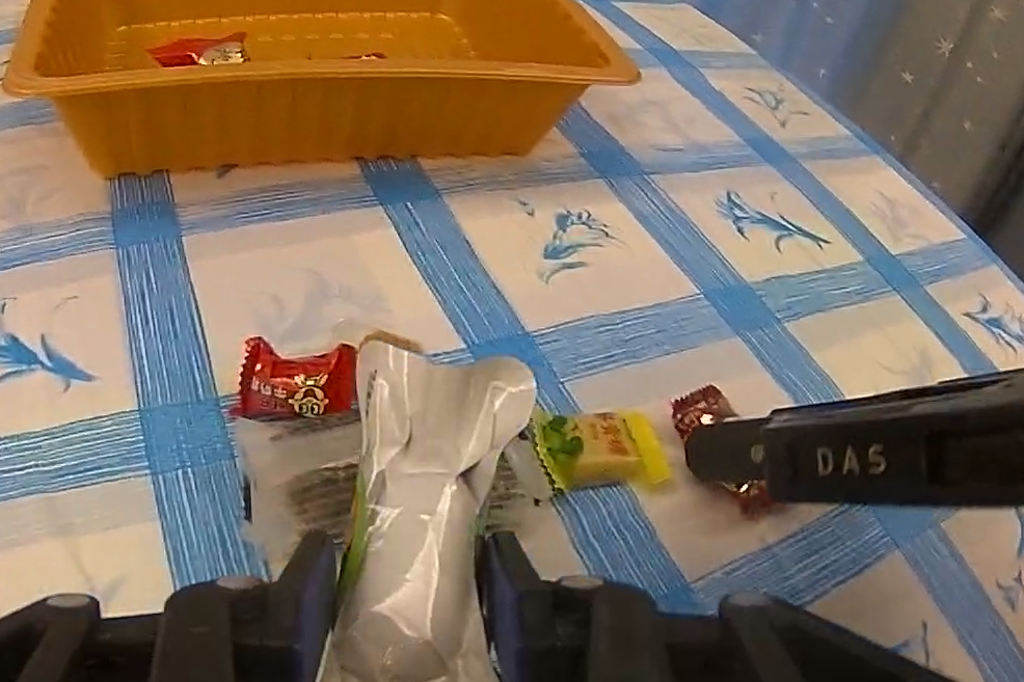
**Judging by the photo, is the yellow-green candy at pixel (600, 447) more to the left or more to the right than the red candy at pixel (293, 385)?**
right

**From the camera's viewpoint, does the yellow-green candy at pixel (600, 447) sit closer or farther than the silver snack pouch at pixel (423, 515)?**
farther

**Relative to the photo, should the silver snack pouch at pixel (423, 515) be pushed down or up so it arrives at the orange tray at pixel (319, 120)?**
up

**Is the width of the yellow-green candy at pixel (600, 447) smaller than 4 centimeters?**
yes

